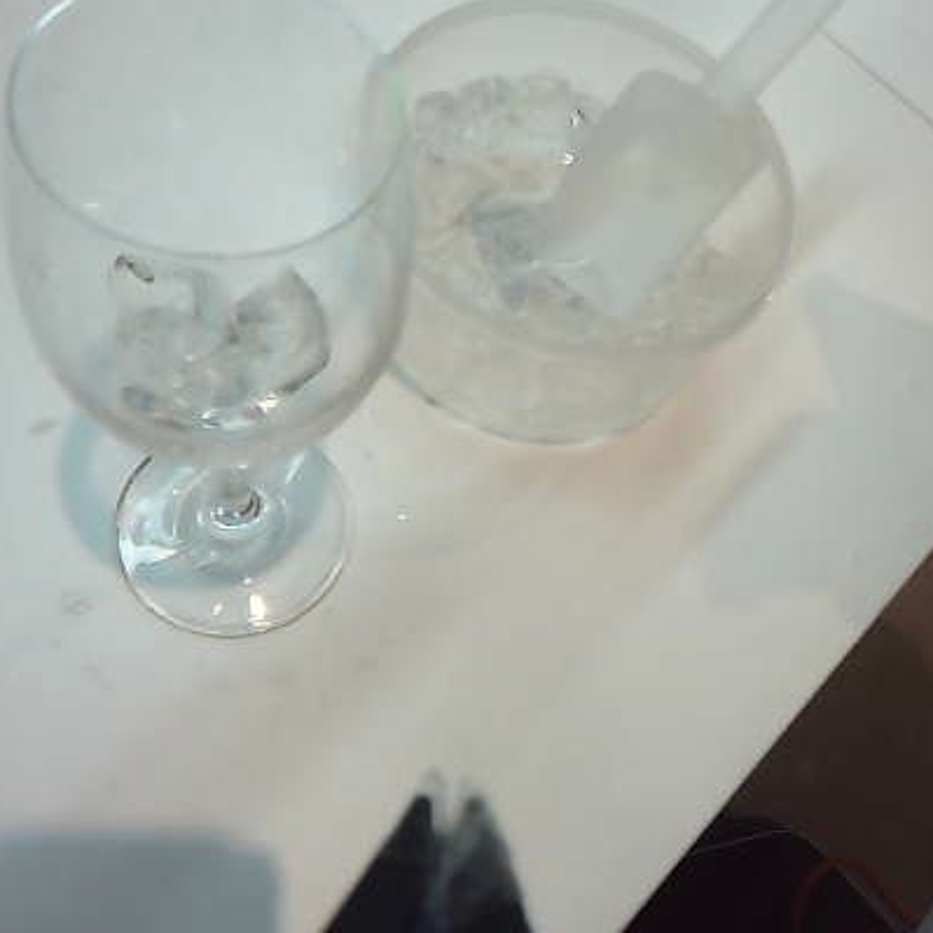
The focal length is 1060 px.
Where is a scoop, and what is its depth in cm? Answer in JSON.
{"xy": [672, 153], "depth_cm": 37.7}
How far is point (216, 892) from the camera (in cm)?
30.2
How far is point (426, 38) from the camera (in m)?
0.37
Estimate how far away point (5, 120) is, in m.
0.17
